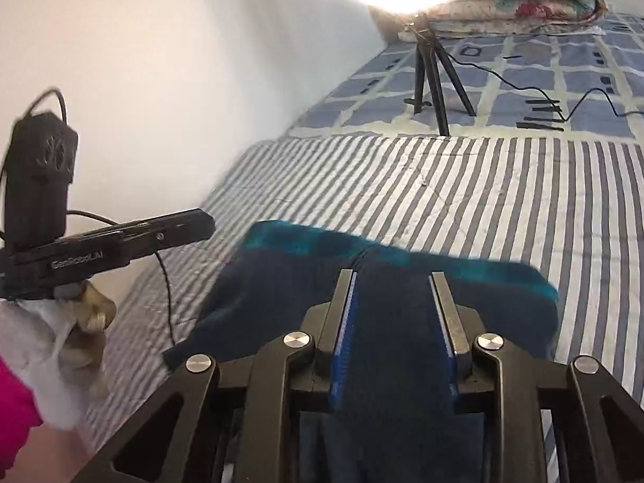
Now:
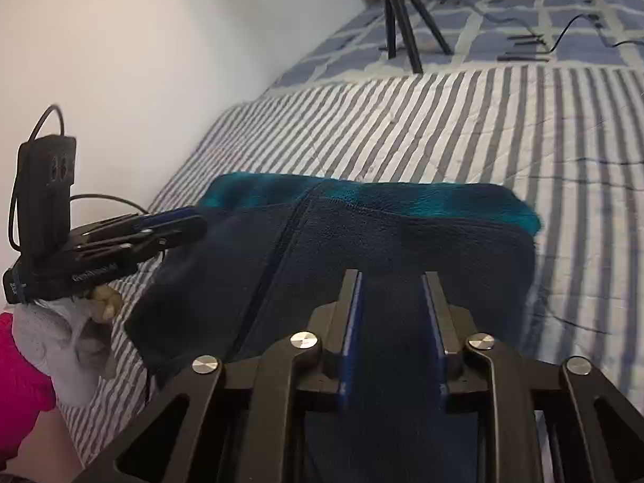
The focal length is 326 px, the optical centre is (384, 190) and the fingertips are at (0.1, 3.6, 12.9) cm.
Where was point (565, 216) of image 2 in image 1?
[571, 286]
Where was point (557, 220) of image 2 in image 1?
[565, 289]
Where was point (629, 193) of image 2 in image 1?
[625, 266]
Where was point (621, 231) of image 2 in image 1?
[615, 299]
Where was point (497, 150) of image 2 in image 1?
[517, 222]
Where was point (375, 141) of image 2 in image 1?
[409, 202]
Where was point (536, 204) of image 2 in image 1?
[549, 275]
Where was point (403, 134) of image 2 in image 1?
[434, 198]
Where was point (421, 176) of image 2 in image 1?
[452, 243]
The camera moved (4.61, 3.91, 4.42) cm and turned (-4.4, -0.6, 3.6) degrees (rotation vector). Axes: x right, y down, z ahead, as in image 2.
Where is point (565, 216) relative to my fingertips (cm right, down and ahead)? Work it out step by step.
Match in image 1: (571, 286)
Lens distortion: too large to triangulate
Depth ≈ 22.1 cm
Right of the camera ≈ 13.9 cm
Down from the camera ≈ 2.0 cm
Offset = (right, down, depth) − fingertips = (13.9, 2.0, 22.1) − (0.1, 3.6, 12.9) = (13.8, -1.6, 9.2) cm
Is that point where the fingertips would close? no
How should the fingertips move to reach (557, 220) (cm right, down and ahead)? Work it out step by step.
Match in image 1: (565, 289)
Lens distortion: too large to triangulate
Depth ≈ 22.1 cm
Right of the camera ≈ 13.1 cm
Down from the camera ≈ 2.3 cm
Offset = (right, down, depth) − fingertips = (13.1, 2.3, 22.1) − (0.1, 3.6, 12.9) = (13.0, -1.3, 9.2) cm
Is that point where the fingertips would close? no
